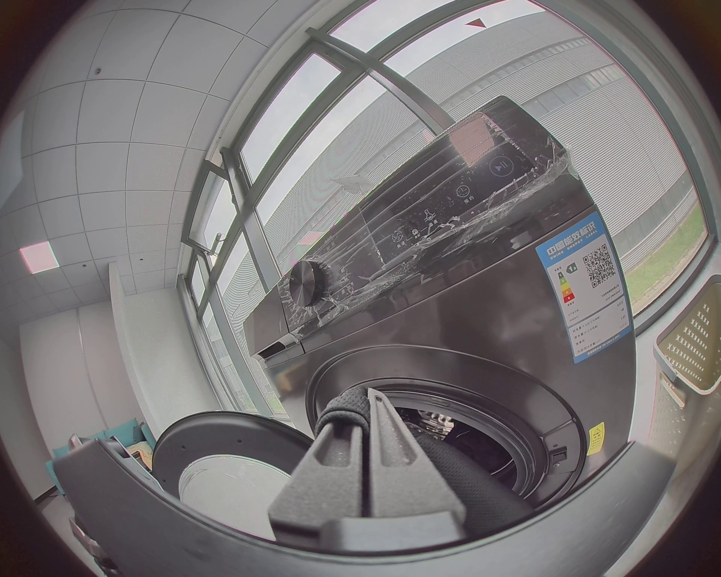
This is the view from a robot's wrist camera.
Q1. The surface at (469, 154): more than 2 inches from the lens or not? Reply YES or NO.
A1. YES

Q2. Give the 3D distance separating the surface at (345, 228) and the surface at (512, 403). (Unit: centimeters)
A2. 25.7 centimeters

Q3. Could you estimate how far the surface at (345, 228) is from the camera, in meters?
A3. 0.212 meters

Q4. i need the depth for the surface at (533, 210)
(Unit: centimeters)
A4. 11.0 centimeters

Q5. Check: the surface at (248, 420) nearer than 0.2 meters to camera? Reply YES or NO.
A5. NO

